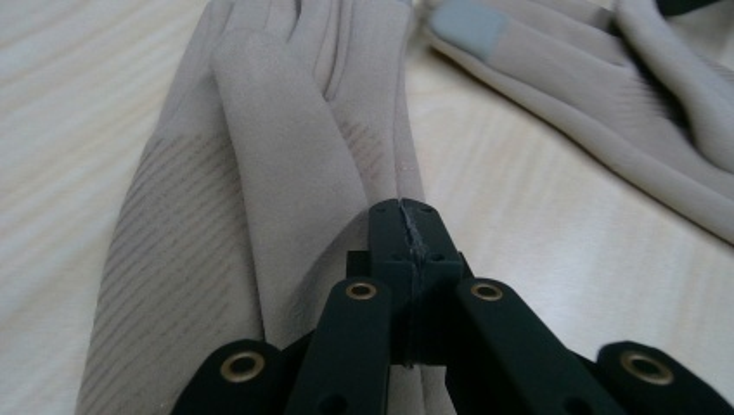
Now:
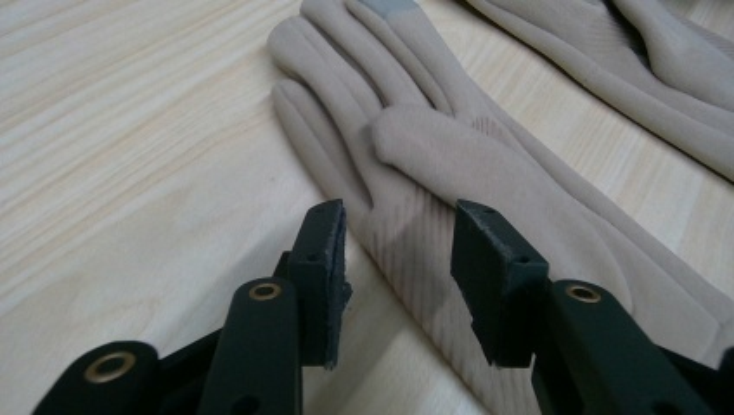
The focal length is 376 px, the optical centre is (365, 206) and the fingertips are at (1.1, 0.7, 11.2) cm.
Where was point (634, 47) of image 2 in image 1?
[673, 119]
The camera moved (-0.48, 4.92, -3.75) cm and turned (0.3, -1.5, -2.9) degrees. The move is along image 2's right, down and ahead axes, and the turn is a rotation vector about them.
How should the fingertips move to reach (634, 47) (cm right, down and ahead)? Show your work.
Same point in image 1: (673, 119)
Lens distortion: small
With the camera's turn undone = (673, 119) rotated by (-0.3, 1.5, 2.9) degrees = (694, 135)
Shift in y = 135 - 47 = 88 px
Pixels from centre = 135 - 206 = -71 px
Depth = (focal length × move down - pixels from centre × move ahead) / shift = (376 × 4.92 - (-71) × (-3.75)) / 88 = (1849.92 - 266.25) / 88 = 1583.67 / 88 = 18.0 cm
Right of the camera ≈ 13.0 cm
Down from the camera ≈ -7.7 cm
Offset = (right, down, depth) - fingertips = (13.0, -7.7, 18.0) - (1.1, 0.7, 11.2) = (11.9, -8.4, 6.8) cm
If I closed now, would that point be between the fingertips? no
